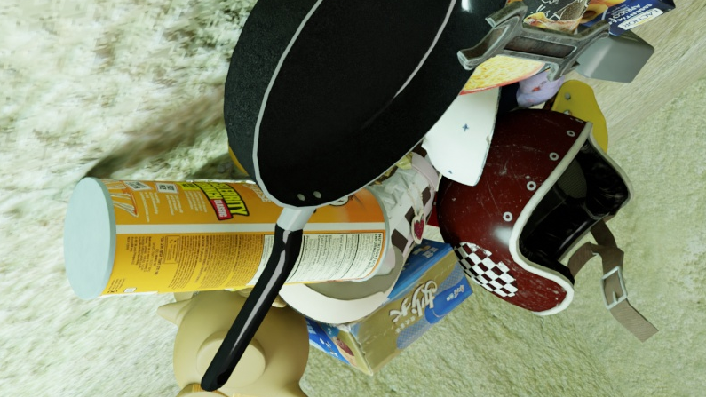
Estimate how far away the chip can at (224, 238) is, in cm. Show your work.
Opposite edges: (62, 238), (386, 238)
Physical span across the line of sight: about 22.5 cm
Apparent span = 386 - 62 = 324 px
Focal length: about 810 px
Distance from the camera = focal length * physical span / apparent span = 810 * 22.5 / 324 = 56.2 cm
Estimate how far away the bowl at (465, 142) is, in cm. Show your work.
Opposite edges: (493, 88), (463, 184)
Physical span across the line of sight: about 10.2 cm
Apparent span = sqrt((493 - 463)^2 + (184 - 88)^2) = 101 px
Distance from the camera = focal length * physical span / apparent span = 810 * 10.2 / 101 = 81.8 cm
